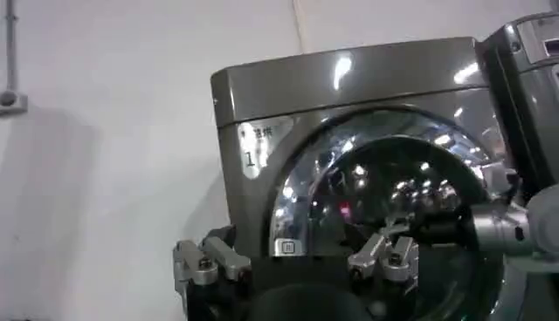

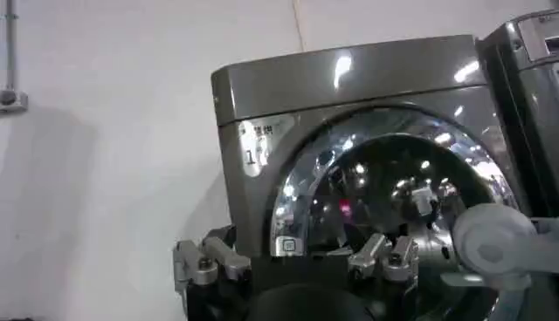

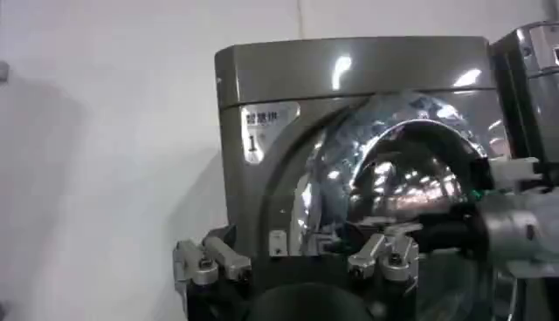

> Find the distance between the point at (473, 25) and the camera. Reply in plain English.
5.8ft from the camera.
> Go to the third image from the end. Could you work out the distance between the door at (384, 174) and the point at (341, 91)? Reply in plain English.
I'd say 0.7ft.
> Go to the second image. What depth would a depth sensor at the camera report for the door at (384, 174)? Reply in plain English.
Maybe 2.2ft.
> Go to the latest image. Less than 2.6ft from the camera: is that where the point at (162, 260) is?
no
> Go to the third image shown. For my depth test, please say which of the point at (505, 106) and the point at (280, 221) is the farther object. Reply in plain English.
The point at (505, 106), it's more distant.
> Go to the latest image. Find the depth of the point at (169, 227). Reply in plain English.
The depth is 4.3ft.
